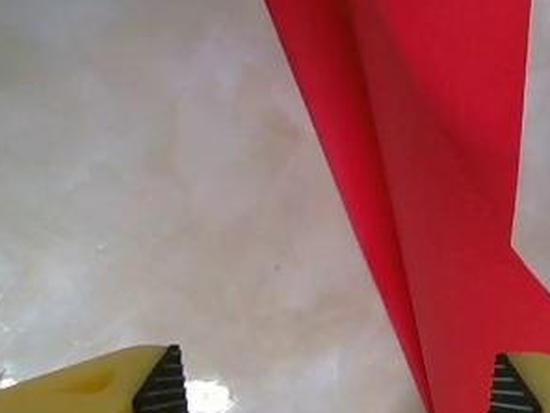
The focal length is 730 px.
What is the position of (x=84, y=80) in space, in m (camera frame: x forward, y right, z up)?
(0.144, -0.037, 0.025)

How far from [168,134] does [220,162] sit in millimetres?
14

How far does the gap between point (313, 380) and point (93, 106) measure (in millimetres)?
93

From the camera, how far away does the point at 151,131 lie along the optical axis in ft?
0.505

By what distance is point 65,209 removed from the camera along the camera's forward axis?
150 millimetres

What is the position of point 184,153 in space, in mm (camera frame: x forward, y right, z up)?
(159, -19, 12)

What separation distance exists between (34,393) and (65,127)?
74 mm

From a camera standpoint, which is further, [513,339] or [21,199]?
[513,339]

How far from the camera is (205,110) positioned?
6.23 inches

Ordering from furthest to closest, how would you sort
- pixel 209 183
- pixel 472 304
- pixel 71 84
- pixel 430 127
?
pixel 472 304 > pixel 430 127 > pixel 209 183 > pixel 71 84

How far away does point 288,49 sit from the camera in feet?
0.535

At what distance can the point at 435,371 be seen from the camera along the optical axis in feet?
0.696

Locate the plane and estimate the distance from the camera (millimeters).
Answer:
[432,131], 188 millimeters

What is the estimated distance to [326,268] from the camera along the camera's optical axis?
7.36 inches

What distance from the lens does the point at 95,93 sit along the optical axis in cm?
14.6

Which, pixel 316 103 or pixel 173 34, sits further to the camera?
pixel 316 103

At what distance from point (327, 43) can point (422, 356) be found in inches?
3.79

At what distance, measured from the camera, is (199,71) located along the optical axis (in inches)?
6.11
